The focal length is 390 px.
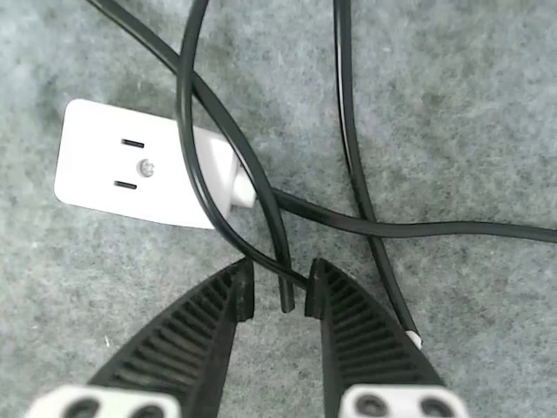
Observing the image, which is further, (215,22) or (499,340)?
(499,340)

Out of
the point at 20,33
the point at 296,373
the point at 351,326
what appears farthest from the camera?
the point at 296,373

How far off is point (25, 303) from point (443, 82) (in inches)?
6.36

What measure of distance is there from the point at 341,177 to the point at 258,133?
0.03m

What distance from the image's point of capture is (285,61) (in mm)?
128

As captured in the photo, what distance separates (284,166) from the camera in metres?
0.13

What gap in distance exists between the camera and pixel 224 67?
127mm

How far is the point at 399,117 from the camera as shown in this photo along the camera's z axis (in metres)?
0.14

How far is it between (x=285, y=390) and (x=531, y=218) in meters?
0.11

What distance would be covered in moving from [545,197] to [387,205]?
0.06 m

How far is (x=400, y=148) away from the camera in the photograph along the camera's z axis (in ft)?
0.45

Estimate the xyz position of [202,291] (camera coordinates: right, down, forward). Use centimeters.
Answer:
(-2.4, 2.3, 10.9)

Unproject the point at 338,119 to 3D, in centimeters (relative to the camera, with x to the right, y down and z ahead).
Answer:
(1.7, -3.0, 13.3)

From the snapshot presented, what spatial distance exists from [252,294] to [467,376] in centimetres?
9.6

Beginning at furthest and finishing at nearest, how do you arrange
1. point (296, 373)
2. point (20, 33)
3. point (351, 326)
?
point (296, 373), point (20, 33), point (351, 326)

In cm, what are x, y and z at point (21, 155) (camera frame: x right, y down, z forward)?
(-8.6, -1.7, 12.7)

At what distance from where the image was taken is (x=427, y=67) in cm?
13.2

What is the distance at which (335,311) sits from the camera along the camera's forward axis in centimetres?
10.3

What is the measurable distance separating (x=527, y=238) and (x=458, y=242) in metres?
0.03

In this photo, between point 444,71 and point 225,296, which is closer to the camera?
point 225,296

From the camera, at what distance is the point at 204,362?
0.09 m

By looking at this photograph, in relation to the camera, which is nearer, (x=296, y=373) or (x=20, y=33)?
(x=20, y=33)

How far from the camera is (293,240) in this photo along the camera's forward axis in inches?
5.47
